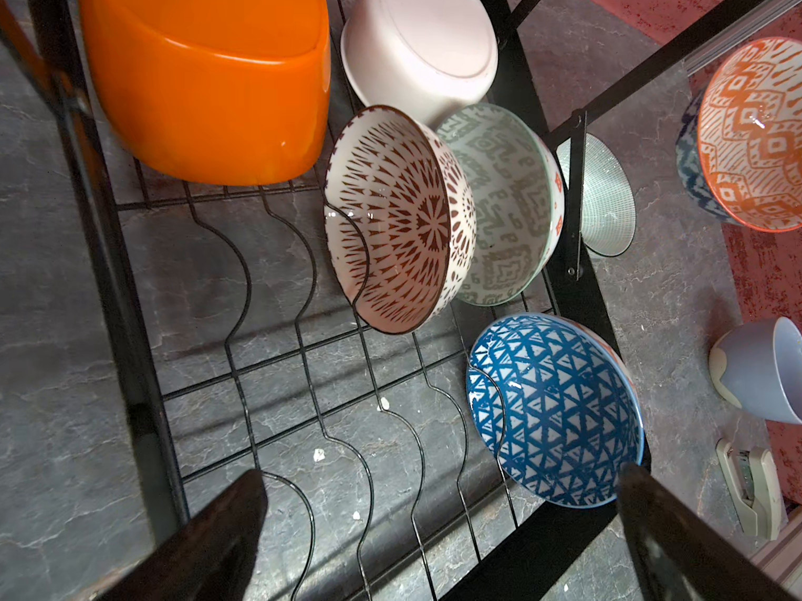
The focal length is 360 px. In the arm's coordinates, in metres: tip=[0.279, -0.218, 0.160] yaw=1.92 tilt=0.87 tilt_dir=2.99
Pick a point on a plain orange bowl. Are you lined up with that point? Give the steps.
Plain orange bowl: pixel (206, 48)
Spot straight below the gripper: (325, 435)
Gap right in the image: about -0.074 m
Gap up in the image: about 0.139 m
Image right, in the arm's axes = (cos(yaw), sin(yaw)) = (cos(1.92), sin(1.92)) = (-0.342, 0.940)
Image up, in the arm's axes = (-sin(yaw), cos(yaw)) = (-0.940, -0.342)
Move = gap right * image right + gap up * image up = -0.074 * (-0.342, 0.940) + 0.139 * (-0.940, -0.342) = (-0.105, -0.117) m
Goal = tip + move = (0.279, -0.218) + (-0.105, -0.117) = (0.174, -0.335) m
Length of the move = sqrt((-0.105)^2 + (-0.117)^2) = 0.157 m
Lined up (within 0.02 m)? 0.157 >= 0.02, so no
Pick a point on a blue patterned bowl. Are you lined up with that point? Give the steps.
Blue patterned bowl: pixel (570, 438)
Spot straight below the gripper: (325, 435)
Gap right in the image: about 0.154 m
Gap up in the image: about -0.007 m
Image right, in the arm's axes = (cos(yaw), sin(yaw)) = (cos(1.92), sin(1.92)) = (-0.342, 0.940)
Image up, in the arm's axes = (-sin(yaw), cos(yaw)) = (-0.940, -0.342)
Move = gap right * image right + gap up * image up = 0.154 * (-0.342, 0.940) + (-0.007) * (-0.940, -0.342) = (-0.046, 0.147) m
Goal = tip + move = (0.279, -0.218) + (-0.046, 0.147) = (0.233, -0.071) m
Length of the move = sqrt((-0.046)^2 + 0.147^2) = 0.154 m
Lined up (within 0.02 m)? 0.154 >= 0.02, so no
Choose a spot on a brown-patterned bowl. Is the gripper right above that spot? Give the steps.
Brown-patterned bowl: pixel (398, 210)
Spot straight below the gripper: (325, 435)
Gap right in the image: about 0.034 m
Gap up in the image: about 0.132 m
Image right, in the arm's axes = (cos(yaw), sin(yaw)) = (cos(1.92), sin(1.92)) = (-0.342, 0.940)
Image up, in the arm's axes = (-sin(yaw), cos(yaw)) = (-0.940, -0.342)
Move = gap right * image right + gap up * image up = 0.034 * (-0.342, 0.940) + 0.132 * (-0.940, -0.342) = (-0.136, -0.013) m
Goal = tip + move = (0.279, -0.218) + (-0.136, -0.013) = (0.143, -0.231) m
Length of the move = sqrt((-0.136)^2 + (-0.013)^2) = 0.137 m
Lined up (within 0.02 m)? 0.137 >= 0.02, so no
